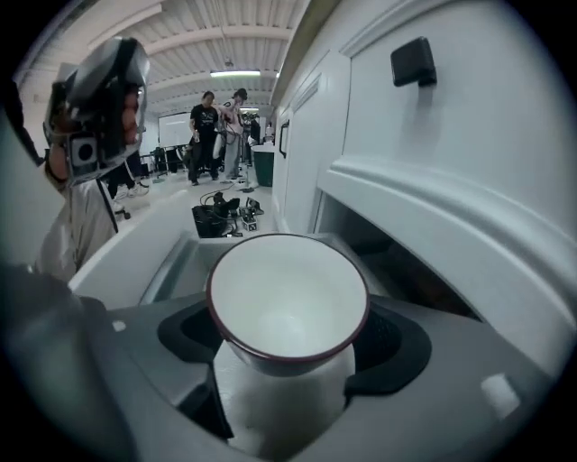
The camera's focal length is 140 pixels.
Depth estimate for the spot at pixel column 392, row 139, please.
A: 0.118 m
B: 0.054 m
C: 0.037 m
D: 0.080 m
D
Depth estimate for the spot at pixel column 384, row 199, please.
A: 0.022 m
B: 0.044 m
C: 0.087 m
C
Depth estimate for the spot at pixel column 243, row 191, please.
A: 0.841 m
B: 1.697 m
B
